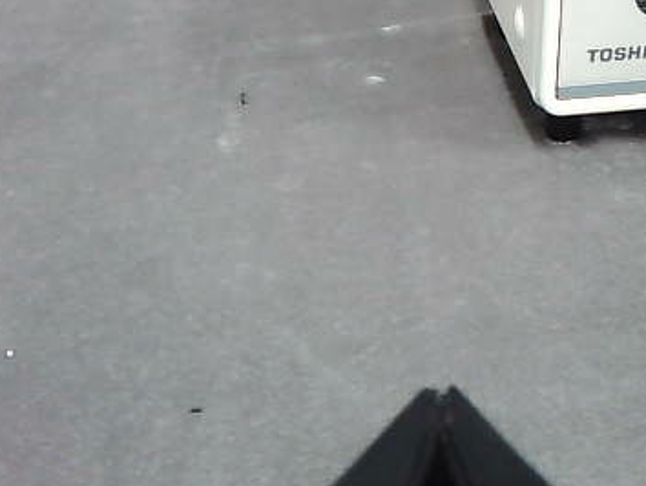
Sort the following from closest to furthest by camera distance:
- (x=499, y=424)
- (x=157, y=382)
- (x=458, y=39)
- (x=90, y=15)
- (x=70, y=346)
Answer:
1. (x=499, y=424)
2. (x=157, y=382)
3. (x=70, y=346)
4. (x=458, y=39)
5. (x=90, y=15)

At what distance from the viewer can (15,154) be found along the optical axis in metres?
0.449

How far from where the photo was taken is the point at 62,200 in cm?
40.7

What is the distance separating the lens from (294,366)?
298 millimetres

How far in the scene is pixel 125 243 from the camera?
1.219ft

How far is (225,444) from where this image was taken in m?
0.272

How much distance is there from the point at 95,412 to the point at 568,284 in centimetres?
17.8

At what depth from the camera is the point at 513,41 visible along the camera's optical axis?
0.430m

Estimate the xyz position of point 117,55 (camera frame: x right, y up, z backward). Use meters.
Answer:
(-0.128, 0.118, -0.549)

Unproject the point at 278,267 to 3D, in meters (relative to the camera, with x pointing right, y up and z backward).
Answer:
(-0.018, -0.010, -0.346)

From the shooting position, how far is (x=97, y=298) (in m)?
0.343

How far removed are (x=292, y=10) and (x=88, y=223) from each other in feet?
0.877

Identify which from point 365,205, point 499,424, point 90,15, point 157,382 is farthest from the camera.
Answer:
point 90,15

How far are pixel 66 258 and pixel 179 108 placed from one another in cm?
13.9

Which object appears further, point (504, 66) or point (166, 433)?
point (504, 66)

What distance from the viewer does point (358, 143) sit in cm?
42.7

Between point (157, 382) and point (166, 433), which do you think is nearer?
point (166, 433)

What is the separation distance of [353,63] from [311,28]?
6.6cm

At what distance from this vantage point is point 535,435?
0.258m

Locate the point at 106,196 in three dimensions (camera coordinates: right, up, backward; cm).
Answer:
(-10.0, 2.2, -40.7)

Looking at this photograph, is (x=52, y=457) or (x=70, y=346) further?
(x=70, y=346)

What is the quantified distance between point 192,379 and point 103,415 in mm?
30

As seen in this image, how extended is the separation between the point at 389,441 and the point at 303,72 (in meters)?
0.415
